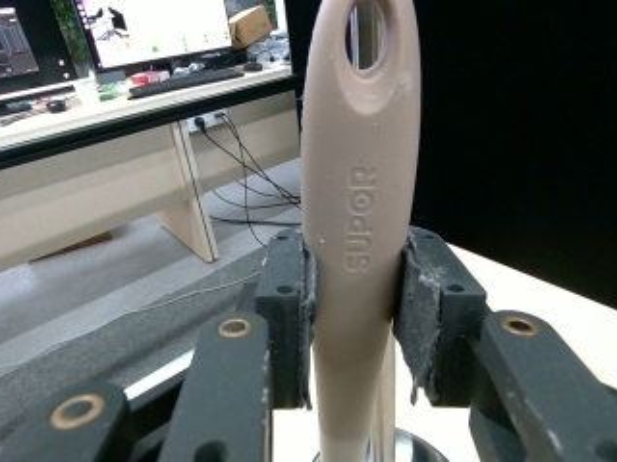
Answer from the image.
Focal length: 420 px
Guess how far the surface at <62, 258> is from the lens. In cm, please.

209.1 cm.

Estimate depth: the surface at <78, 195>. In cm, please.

148.1 cm.

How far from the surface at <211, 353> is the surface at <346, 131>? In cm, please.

4.7 cm.

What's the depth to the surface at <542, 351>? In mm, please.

63 mm.

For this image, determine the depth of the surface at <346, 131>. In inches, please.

3.2 in.

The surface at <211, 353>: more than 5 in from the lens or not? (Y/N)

N.

